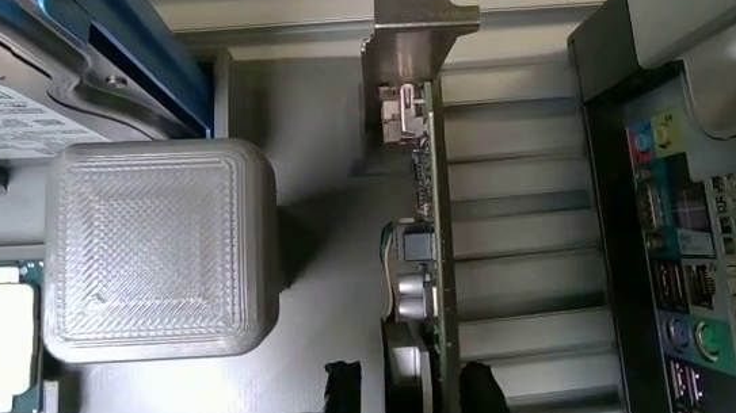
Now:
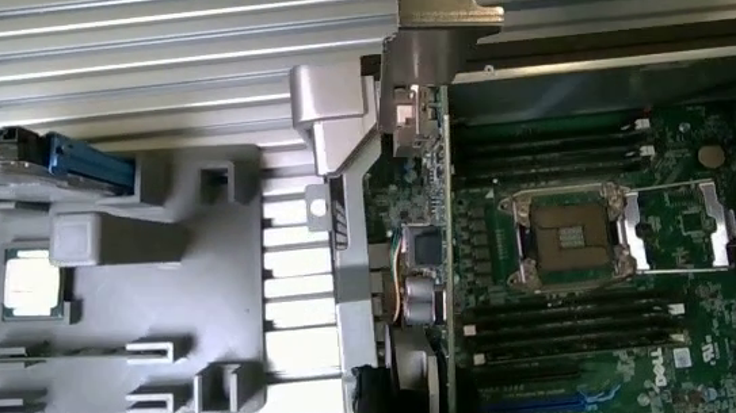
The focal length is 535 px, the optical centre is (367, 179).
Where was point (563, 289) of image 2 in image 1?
out of view
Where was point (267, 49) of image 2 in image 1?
out of view
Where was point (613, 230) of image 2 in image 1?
out of view
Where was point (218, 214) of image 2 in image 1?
[368, 193]
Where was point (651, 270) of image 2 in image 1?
out of view
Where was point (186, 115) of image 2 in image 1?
[291, 1]
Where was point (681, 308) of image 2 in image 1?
out of view
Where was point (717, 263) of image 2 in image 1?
out of view
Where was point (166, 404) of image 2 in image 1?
out of view
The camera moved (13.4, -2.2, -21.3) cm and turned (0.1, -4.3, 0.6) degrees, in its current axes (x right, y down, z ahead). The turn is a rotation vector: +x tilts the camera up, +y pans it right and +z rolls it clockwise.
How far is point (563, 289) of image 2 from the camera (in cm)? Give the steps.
Match in image 1: out of view, so can't triangulate
Estimated depth ≈ 39.2 cm
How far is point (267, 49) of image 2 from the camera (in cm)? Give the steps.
Match in image 1: out of view, so can't triangulate
Estimated depth ≈ 44.7 cm
